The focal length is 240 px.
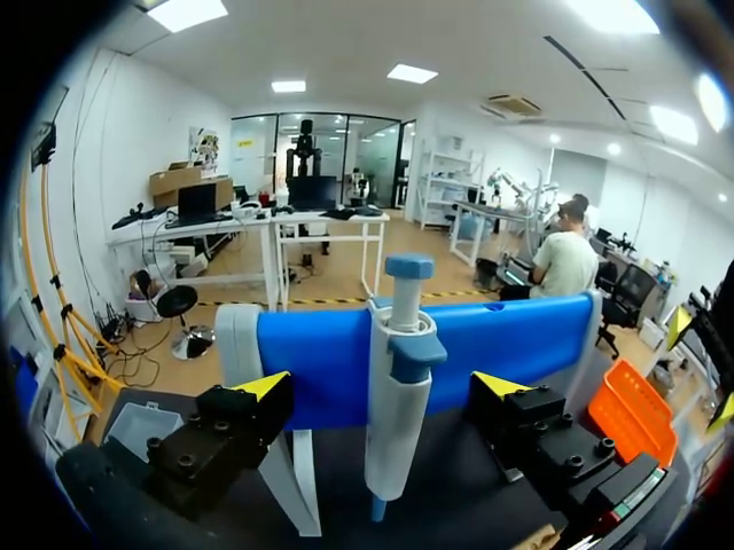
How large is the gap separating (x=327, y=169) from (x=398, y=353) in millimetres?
5801

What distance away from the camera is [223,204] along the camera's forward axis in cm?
260.1

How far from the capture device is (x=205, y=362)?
1.23 meters

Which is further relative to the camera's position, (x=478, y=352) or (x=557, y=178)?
(x=557, y=178)

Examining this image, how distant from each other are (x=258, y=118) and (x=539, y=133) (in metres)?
6.06

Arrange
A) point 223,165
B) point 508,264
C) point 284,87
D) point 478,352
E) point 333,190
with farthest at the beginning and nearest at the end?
1. point 223,165
2. point 284,87
3. point 508,264
4. point 333,190
5. point 478,352

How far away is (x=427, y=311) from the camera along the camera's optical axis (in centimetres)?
12.6

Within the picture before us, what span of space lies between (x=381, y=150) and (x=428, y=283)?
168.49 inches

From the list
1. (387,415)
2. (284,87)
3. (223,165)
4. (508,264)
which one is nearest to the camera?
(387,415)

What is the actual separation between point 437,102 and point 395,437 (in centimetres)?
514.6

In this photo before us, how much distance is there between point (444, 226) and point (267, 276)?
3.77 metres

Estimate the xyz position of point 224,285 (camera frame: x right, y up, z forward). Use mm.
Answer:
(-1495, 7, 2033)

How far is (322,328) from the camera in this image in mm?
112

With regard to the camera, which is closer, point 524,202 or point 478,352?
point 478,352

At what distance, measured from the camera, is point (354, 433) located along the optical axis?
308mm

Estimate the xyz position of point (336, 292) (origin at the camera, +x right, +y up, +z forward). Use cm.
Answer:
(-36.6, -5.5, 213.9)

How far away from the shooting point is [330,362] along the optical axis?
112 millimetres

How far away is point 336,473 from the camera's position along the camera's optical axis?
0.812 feet

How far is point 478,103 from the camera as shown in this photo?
314.7cm

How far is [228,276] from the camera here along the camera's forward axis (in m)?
1.84

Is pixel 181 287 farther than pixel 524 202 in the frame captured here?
No

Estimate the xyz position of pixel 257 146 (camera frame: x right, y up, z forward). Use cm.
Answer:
(-271.4, 317.0, 432.6)

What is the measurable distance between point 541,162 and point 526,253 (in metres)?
4.12
